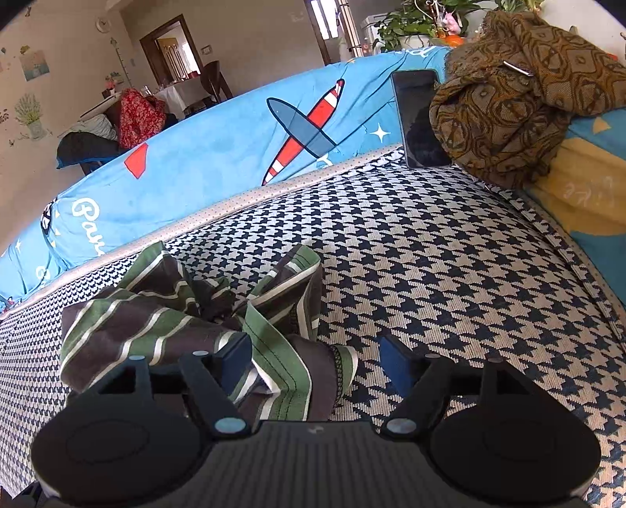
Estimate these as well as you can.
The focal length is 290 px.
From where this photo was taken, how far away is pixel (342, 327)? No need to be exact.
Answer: 237 millimetres.
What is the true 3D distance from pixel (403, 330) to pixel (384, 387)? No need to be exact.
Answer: 49 millimetres.
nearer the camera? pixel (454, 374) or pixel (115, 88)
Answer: Pixel (454, 374).
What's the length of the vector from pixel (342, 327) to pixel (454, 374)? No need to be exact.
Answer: 162 millimetres.
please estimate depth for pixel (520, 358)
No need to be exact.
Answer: 163 millimetres.
